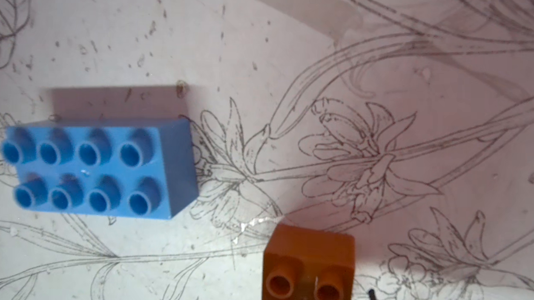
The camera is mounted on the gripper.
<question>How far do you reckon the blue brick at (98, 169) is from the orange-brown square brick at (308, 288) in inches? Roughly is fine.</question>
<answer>Roughly 3 in in a straight line.</answer>
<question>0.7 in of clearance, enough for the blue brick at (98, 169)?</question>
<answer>no</answer>
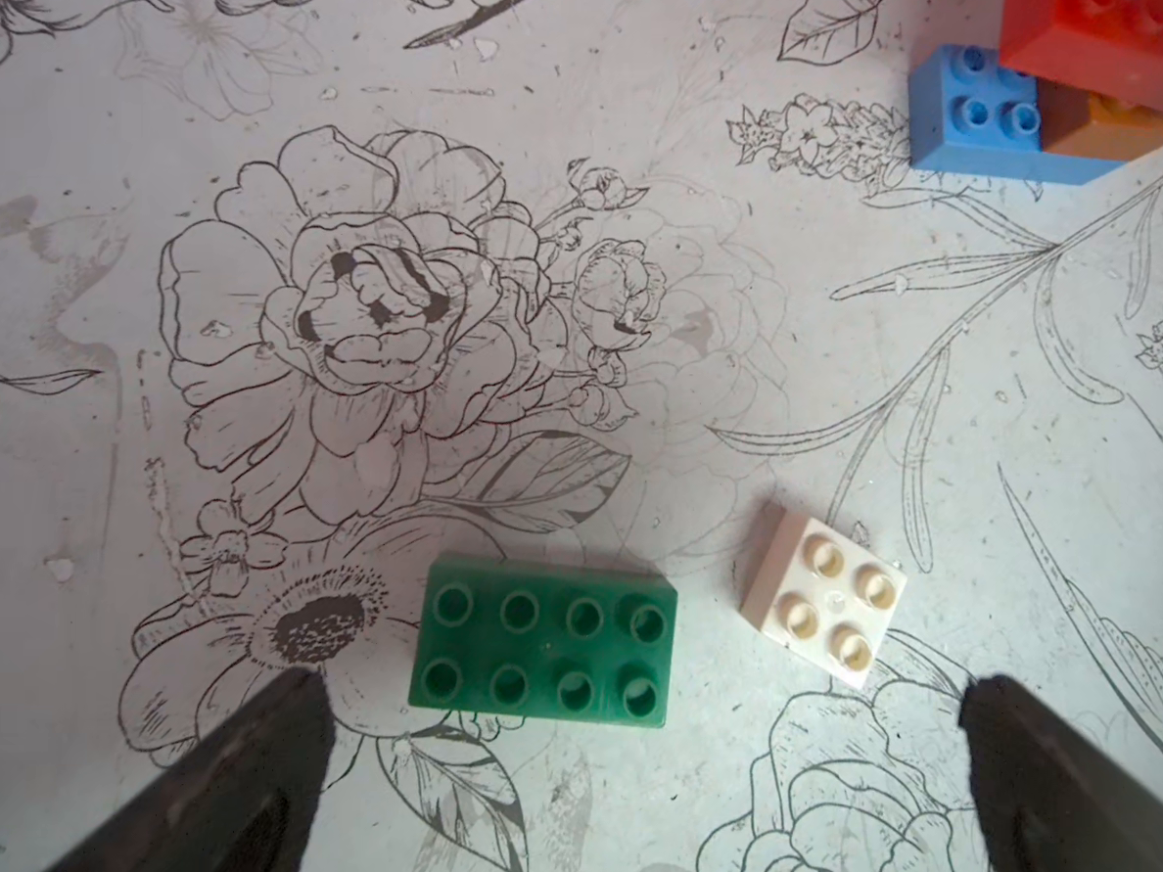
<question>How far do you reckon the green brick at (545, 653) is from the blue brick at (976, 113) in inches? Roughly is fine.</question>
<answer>Roughly 8 in in a straight line.</answer>
